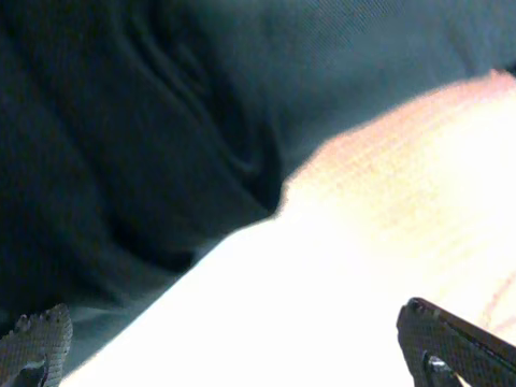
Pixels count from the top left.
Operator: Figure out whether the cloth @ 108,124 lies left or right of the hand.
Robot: Left, judging by the image.
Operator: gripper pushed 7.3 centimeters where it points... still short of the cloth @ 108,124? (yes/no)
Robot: no
